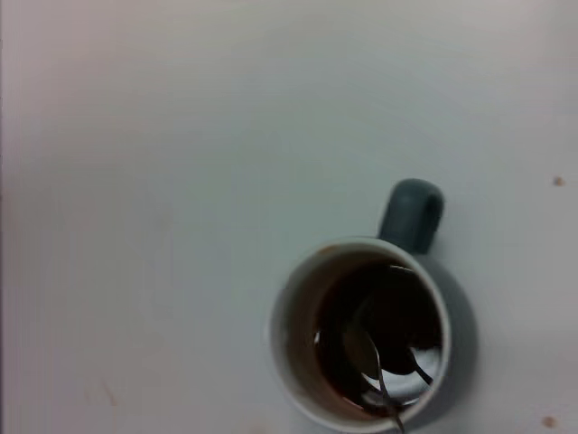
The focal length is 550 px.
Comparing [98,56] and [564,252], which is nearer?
[564,252]

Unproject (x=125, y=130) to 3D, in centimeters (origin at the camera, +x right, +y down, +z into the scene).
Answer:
(-11.7, -6.6, 41.0)

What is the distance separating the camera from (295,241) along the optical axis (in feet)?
1.113

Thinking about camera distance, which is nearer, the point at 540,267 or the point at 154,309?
the point at 540,267

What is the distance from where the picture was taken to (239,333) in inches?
13.47

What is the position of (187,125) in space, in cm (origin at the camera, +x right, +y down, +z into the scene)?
(-6.7, -6.6, 38.9)

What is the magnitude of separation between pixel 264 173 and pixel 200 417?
0.158 metres

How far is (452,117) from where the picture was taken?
0.316 metres

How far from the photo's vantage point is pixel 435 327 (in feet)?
0.937

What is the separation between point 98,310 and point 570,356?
293mm

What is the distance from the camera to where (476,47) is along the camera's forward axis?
319 mm

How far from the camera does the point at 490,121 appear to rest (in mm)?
308

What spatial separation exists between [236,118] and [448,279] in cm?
17.5

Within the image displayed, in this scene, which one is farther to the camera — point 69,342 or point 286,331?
point 69,342

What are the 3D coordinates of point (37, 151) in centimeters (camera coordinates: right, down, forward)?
(-19.4, -5.4, 44.0)

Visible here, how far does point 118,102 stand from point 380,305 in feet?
0.828

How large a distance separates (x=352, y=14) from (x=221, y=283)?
0.633 ft

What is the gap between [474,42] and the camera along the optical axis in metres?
0.320

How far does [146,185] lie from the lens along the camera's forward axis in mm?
393

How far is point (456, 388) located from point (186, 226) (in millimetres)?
196

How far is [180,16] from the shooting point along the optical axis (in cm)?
41.0
